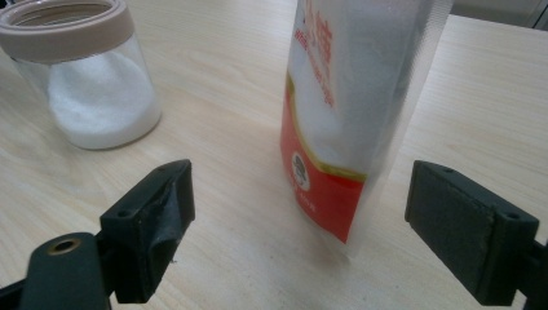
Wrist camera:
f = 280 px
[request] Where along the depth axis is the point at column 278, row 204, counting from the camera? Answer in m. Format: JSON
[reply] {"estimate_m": 0.183}
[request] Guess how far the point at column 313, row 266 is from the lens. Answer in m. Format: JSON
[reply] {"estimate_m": 0.152}
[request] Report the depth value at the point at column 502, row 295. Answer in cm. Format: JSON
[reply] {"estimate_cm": 6.7}
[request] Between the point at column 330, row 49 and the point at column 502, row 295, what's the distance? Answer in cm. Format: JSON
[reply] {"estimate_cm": 8.4}
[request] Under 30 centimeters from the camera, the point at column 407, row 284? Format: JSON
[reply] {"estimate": true}
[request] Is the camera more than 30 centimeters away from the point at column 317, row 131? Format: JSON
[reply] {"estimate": false}
